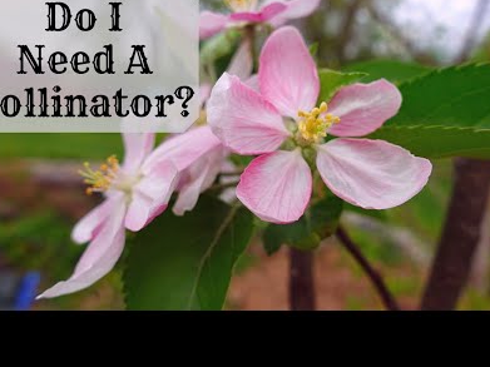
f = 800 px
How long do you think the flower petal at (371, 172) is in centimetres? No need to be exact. 2 cm.
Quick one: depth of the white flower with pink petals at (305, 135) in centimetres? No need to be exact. 16 cm.
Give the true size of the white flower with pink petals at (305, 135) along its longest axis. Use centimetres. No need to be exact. 4 cm.
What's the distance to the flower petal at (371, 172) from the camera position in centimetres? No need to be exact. 16 cm.
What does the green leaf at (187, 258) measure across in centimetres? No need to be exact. 3 cm.
